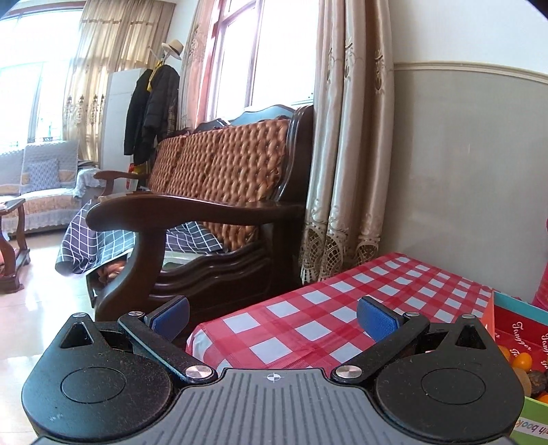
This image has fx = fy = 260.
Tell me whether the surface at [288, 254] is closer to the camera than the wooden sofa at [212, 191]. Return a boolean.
true
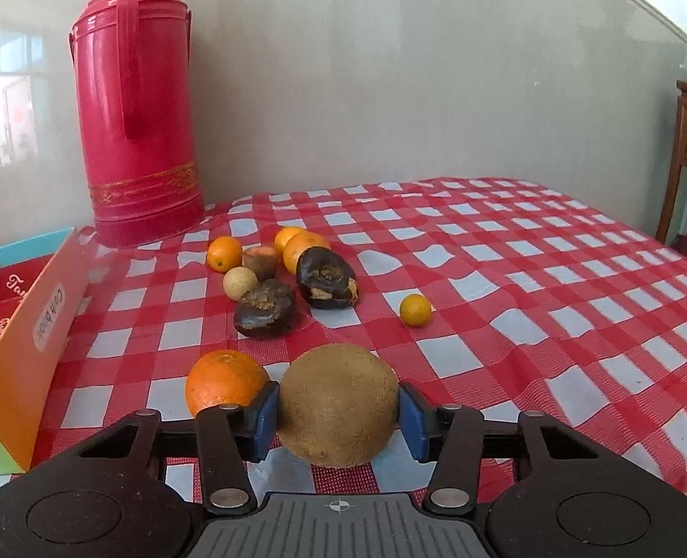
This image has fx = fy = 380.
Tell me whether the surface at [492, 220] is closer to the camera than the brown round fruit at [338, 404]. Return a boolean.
false
